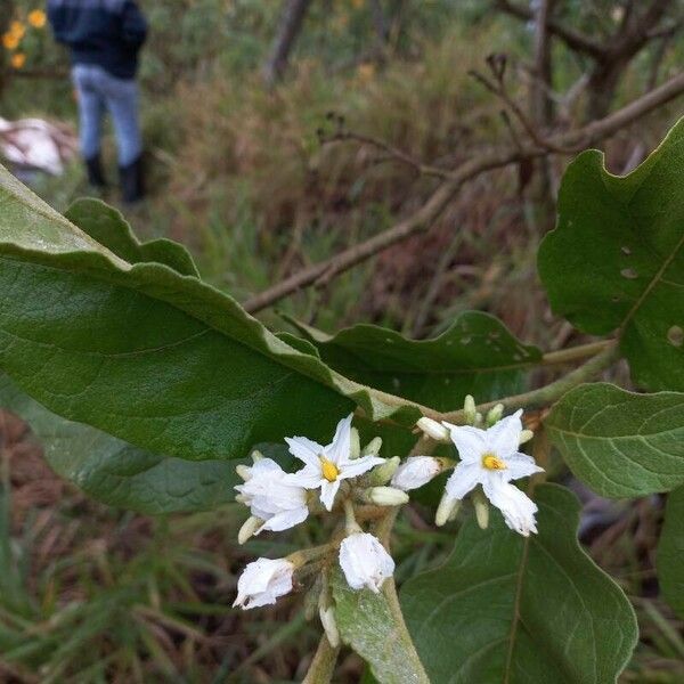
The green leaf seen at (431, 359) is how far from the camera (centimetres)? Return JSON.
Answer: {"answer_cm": 74.6}
